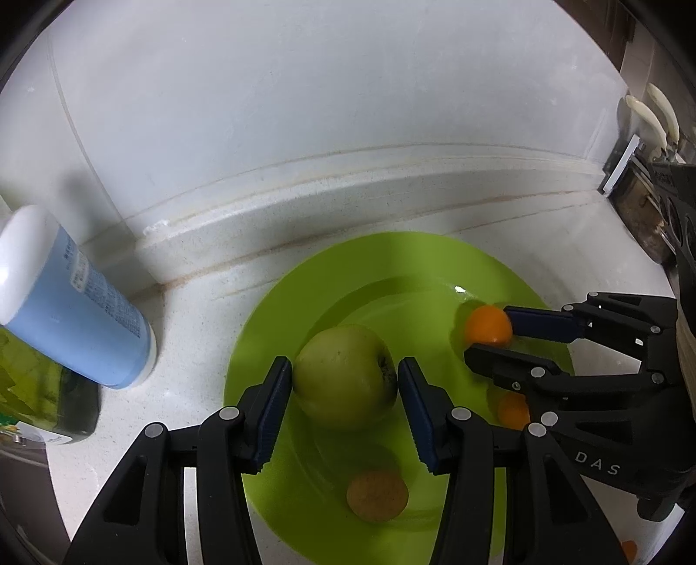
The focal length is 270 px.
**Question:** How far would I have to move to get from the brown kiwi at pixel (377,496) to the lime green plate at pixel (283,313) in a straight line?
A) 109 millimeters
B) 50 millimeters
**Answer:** A

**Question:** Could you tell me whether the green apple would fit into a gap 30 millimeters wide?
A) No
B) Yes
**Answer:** A

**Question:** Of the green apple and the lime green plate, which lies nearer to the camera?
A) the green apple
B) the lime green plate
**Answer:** A

